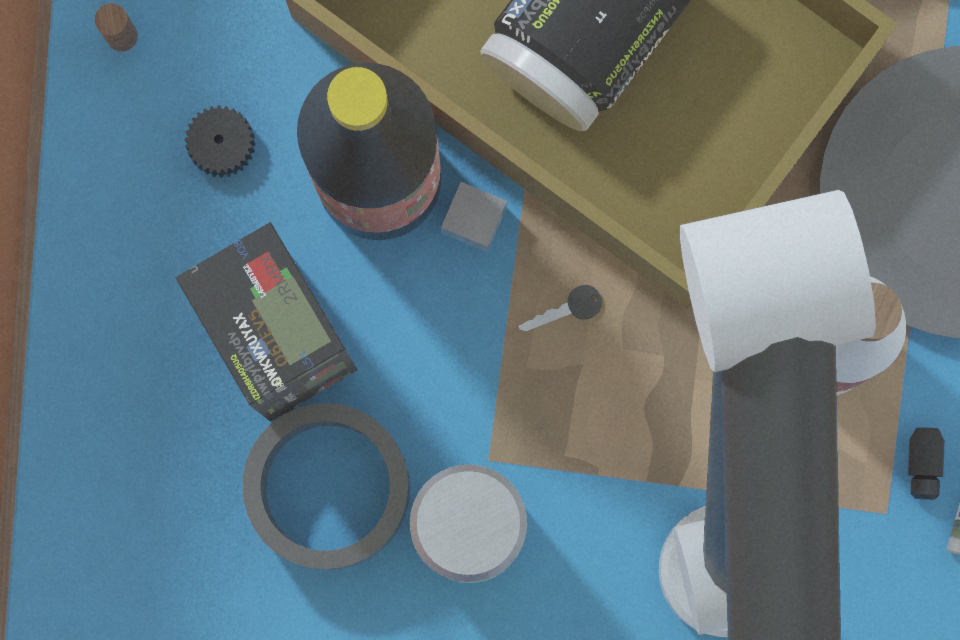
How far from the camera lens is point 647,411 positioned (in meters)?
1.813

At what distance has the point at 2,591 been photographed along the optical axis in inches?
102.06

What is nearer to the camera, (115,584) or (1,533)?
(115,584)

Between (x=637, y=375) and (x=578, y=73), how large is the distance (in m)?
0.193

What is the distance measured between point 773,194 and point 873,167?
6.2 centimetres

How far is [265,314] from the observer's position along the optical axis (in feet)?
5.456

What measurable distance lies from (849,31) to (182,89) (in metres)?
0.406

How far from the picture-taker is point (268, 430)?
5.793ft

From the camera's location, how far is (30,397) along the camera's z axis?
181.6 centimetres

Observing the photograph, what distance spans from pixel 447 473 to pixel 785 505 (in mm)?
504

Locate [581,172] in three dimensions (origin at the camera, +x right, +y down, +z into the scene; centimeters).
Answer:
(6.2, -9.0, 182.4)

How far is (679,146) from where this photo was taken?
5.987ft

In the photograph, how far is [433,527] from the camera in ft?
5.532

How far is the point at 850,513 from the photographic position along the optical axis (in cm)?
180.8

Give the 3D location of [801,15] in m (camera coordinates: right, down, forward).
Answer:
(0.196, -0.186, 1.832)

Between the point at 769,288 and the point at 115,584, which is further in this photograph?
the point at 115,584

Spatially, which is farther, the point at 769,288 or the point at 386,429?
the point at 386,429

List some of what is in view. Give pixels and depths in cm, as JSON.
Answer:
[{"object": "bottle", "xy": [371, 150], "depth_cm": 159.5}, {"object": "cube", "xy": [474, 217], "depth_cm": 179.5}]
